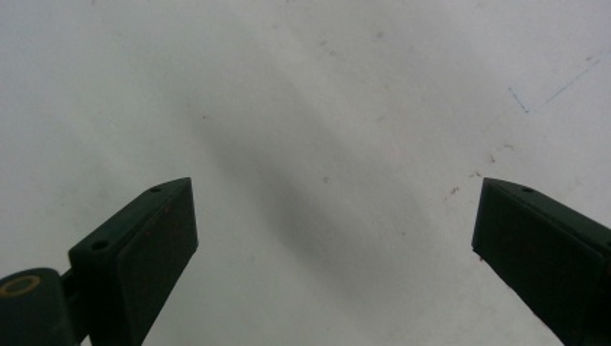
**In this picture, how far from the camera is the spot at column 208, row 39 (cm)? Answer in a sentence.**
The distance from the camera to the spot at column 208, row 39 is 13.2 cm.

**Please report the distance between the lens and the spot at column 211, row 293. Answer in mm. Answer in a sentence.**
The spot at column 211, row 293 lies at roughly 146 mm from the camera.

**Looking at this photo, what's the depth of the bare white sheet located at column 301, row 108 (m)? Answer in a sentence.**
From the lens, the bare white sheet located at column 301, row 108 is about 0.136 m away.

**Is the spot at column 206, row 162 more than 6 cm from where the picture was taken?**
Yes.

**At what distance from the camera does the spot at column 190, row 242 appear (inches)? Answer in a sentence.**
The camera sees the spot at column 190, row 242 at a depth of 3.6 in.

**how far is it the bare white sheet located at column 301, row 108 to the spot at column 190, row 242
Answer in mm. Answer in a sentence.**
The bare white sheet located at column 301, row 108 and the spot at column 190, row 242 are 73 mm apart.

